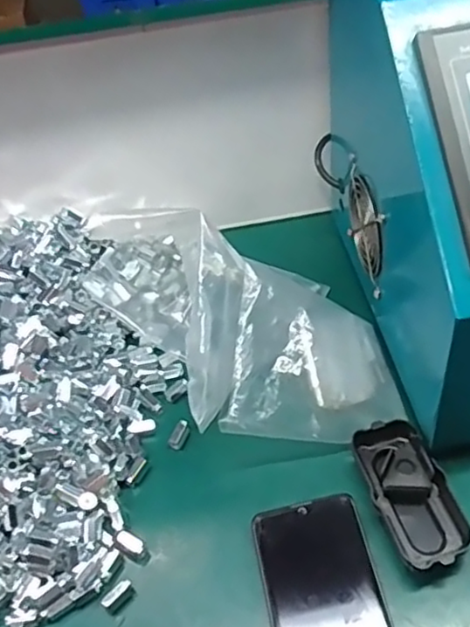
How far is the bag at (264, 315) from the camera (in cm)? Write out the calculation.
Endpoints: (86, 223), (406, 418)
True size ≈ 32.1 cm
Size in the image = √((406 - 86)² + (418 - 223)²) = 375 px
Focal length ≈ 640 px
Depth = focal length · true size / size in the image = 640 · 32.1 / 375 = 54.8 cm
